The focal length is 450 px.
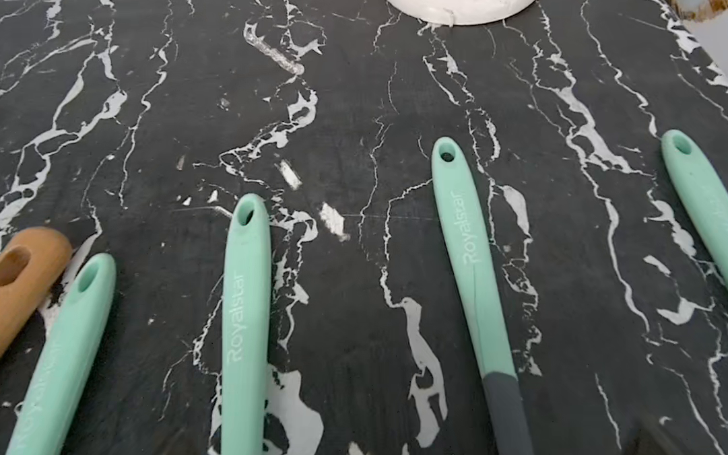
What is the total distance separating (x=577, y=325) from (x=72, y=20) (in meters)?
0.338

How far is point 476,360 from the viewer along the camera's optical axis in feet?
0.567

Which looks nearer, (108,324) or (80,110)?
(108,324)

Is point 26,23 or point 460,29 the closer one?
point 460,29

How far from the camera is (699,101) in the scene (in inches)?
9.01

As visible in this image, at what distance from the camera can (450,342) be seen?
17.7 centimetres

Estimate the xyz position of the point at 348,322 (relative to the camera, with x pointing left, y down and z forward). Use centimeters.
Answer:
(0.5, 3.5, 18.5)

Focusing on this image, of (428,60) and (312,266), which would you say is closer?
(312,266)

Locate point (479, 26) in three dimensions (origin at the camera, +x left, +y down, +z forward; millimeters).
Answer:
(-75, -121, 276)

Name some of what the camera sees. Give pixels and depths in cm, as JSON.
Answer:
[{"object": "mint handles", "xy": [244, 285], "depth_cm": 18.3}]

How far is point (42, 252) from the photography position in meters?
0.196

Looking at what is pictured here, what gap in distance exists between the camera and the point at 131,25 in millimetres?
295

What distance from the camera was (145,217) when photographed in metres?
0.219

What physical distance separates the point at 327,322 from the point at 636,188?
0.508 feet

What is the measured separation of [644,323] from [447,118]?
12.9 cm

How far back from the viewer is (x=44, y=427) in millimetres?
165

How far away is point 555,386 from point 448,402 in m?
0.040

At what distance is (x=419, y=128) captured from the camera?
0.234m
